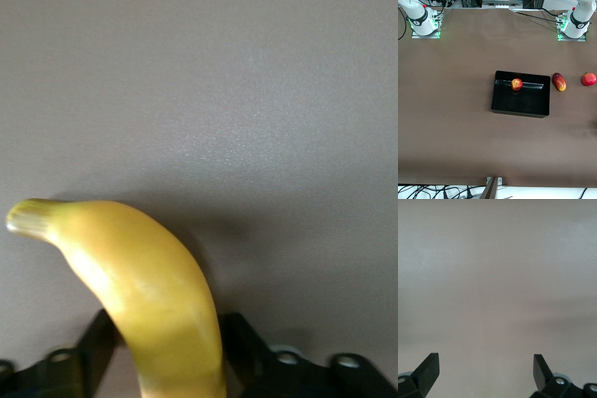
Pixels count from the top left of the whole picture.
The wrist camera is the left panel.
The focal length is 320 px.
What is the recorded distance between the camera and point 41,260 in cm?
14.8

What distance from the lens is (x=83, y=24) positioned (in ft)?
0.461

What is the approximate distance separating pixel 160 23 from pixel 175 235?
9.2cm

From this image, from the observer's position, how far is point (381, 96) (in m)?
0.133

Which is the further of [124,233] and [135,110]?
[135,110]

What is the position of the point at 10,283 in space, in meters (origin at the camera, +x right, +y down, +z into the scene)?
(-0.090, 0.040, 0.150)

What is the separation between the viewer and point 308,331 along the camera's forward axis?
14.1 cm

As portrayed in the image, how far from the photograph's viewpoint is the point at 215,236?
5.58 inches

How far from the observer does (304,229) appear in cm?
13.8

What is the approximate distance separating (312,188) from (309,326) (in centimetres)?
6.0

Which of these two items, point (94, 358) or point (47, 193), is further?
point (47, 193)

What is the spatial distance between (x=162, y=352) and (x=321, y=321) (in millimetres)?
72

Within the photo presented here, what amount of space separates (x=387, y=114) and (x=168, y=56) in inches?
3.73

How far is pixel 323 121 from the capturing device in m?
0.135

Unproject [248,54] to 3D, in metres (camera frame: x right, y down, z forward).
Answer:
(0.021, -0.061, 0.136)

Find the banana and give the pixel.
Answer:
(148, 286)

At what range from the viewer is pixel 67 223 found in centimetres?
12.3
